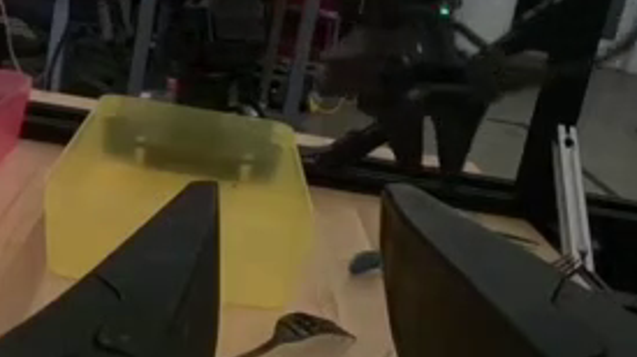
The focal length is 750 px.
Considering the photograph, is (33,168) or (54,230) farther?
(33,168)

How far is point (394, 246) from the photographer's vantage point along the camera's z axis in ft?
0.34

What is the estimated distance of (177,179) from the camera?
0.70m

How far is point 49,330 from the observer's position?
0.06 metres

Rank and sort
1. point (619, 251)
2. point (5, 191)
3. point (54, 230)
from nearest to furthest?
point (54, 230) → point (5, 191) → point (619, 251)

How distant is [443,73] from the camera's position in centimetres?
53.2

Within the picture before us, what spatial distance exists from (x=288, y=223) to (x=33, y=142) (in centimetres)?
35.5

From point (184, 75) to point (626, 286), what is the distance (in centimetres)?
52.5

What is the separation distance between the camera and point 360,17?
56.5 centimetres

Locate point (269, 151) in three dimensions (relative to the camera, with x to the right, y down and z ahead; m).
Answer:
(-0.047, -0.026, 0.712)

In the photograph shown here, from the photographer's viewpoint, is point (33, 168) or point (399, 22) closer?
point (399, 22)

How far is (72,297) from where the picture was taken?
0.228 feet

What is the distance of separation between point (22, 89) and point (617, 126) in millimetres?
4520

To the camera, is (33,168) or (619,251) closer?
(33,168)

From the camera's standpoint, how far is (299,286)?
1.876ft

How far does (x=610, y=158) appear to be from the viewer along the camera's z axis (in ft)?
13.12

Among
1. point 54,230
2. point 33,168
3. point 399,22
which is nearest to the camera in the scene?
point 54,230

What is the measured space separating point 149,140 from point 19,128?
129 millimetres

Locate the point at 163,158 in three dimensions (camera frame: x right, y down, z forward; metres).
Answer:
(-0.153, -0.020, 0.729)

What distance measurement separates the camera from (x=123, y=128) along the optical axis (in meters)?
0.72

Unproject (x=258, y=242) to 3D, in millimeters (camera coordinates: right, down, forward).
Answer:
(-41, 42, 507)

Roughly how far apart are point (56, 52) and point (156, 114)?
2.33 meters
